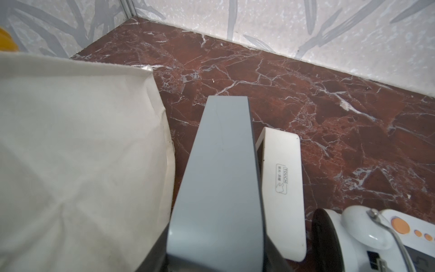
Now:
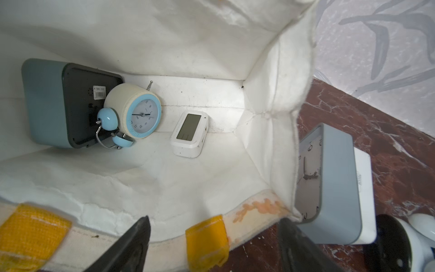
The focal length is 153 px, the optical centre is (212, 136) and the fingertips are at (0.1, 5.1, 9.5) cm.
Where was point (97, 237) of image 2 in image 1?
out of view
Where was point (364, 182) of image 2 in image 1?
[292, 178]
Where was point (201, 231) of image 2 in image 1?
out of view
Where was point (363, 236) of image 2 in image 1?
[287, 254]
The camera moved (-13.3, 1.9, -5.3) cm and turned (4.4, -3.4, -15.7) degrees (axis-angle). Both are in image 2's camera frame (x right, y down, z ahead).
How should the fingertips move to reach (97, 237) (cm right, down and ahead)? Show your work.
In image 1: out of view, so can't triangulate
Depth by eye: about 13.2 cm
Right of the camera: about -10.0 cm
Down from the camera: about 8.1 cm
From the fingertips = (right, down, depth) - fingertips = (-10.0, 8.1, 13.2) - (0.1, 5.1, 9.5) = (-10.1, 3.0, 3.7) cm
Between the fingers? no
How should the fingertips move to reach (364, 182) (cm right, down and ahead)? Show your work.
In image 1: (292, 178)
Lens distortion: small
With the camera's turn undone = (292, 178) rotated by (-4.4, 3.4, 15.7) degrees = (289, 215)
Parallax in x = 289 - 364 = -75 px
Pixels from centre = 289 - 212 = 77 px
Depth = (focal length * move right - pixels from centre * move ahead) / parallax = (153 * (-13.3) - 77 * (-5.3)) / (-75) = (-2034.9 - (-408.1)) / (-75) = -1626.8 / (-75) = 21.7 cm
Right of the camera: about 21.6 cm
Down from the camera: about 6.1 cm
From the fingertips = (right, down, depth) - fingertips = (21.6, 6.1, 21.7) - (0.1, 5.1, 9.5) = (21.5, 1.0, 12.2) cm
Between the fingers? no
